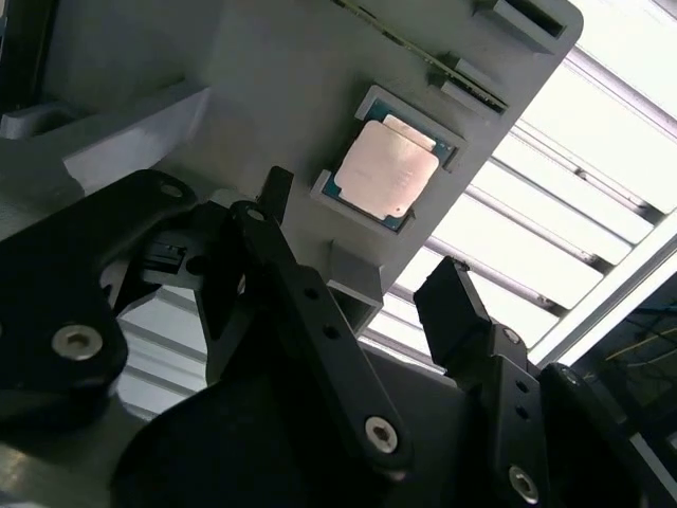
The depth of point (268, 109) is 21.2 centimeters.
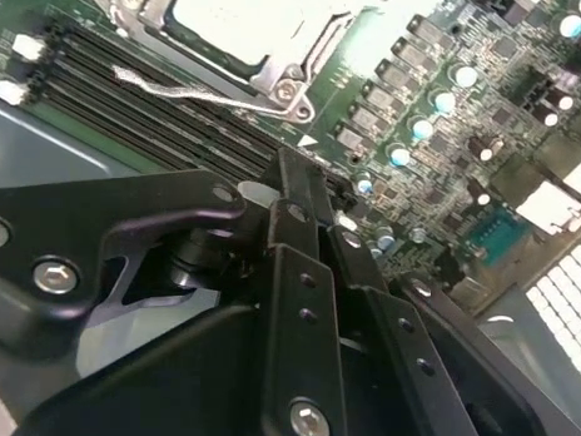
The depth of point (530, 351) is 20.8 centimeters.
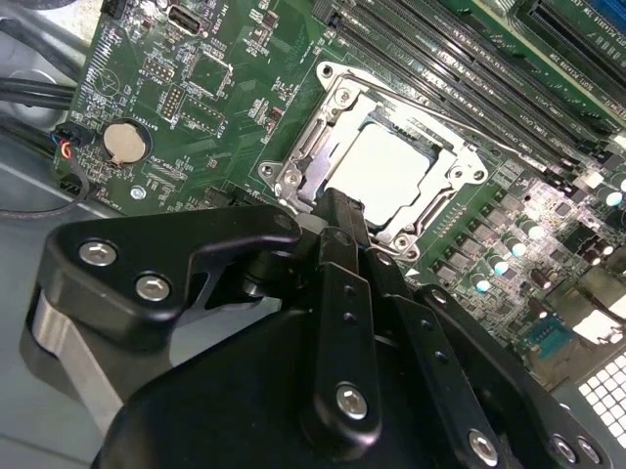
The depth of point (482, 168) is 20.1 centimeters.
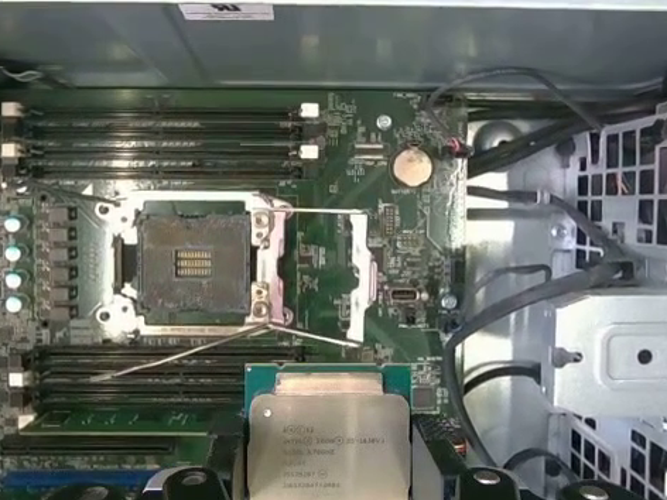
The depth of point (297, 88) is 28.9 centimeters.
